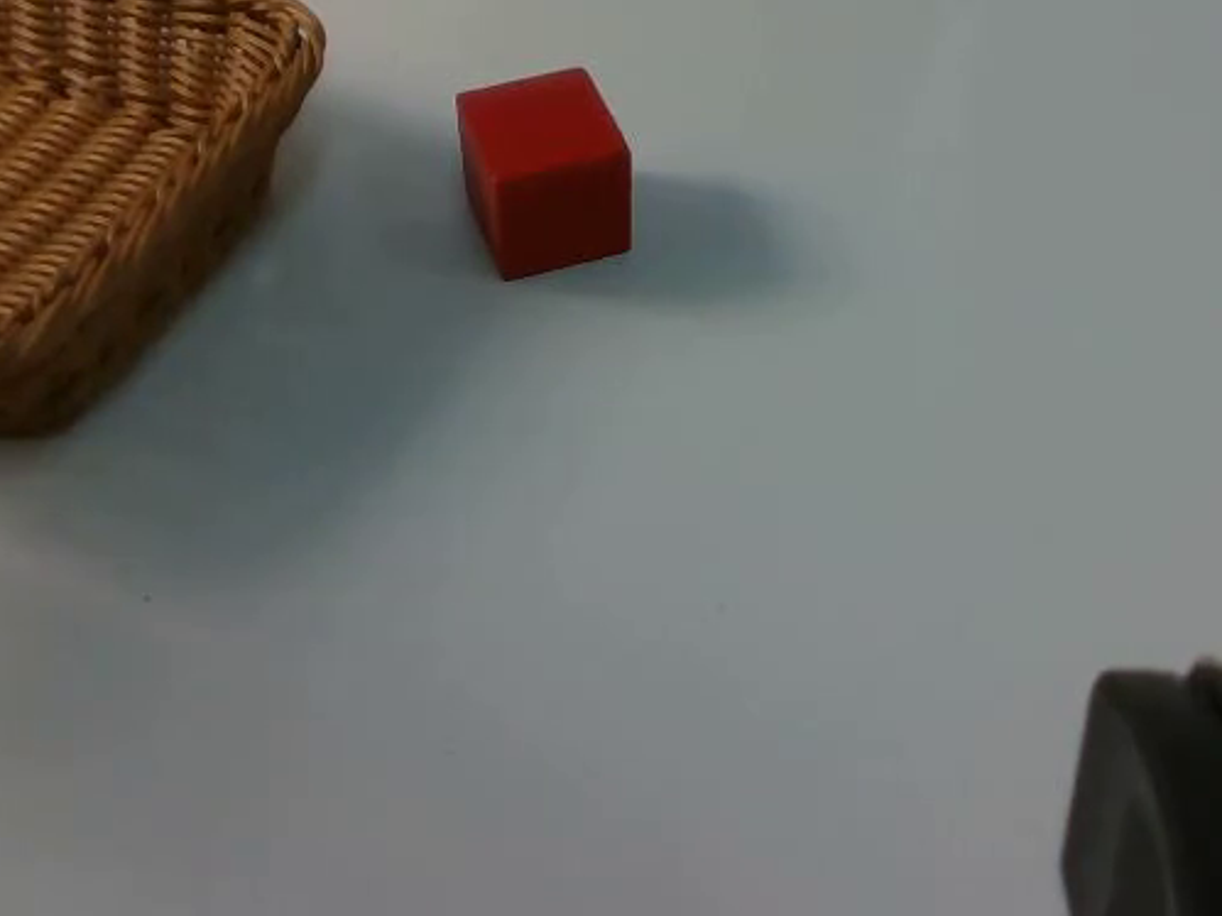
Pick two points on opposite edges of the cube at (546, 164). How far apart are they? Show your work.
Actual size ~ 6.8 cm
Endpoints: (526, 78), (570, 264)
Apparent size = sqrt((570 - 526)**2 + (264 - 78)**2) = 191 px
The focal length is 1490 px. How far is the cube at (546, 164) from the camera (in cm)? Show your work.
Distance from the camera = focal length * actual size / apparent size = 1490 * 6.8 / 191 = 53.0 cm
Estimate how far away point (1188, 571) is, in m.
0.45
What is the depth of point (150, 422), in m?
0.49
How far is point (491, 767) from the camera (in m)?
0.41
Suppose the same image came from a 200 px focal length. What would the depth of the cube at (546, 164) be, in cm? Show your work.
Distance from the camera = focal length * actual size / apparent size = 200 * 6.8 / 191 = 7.1 cm
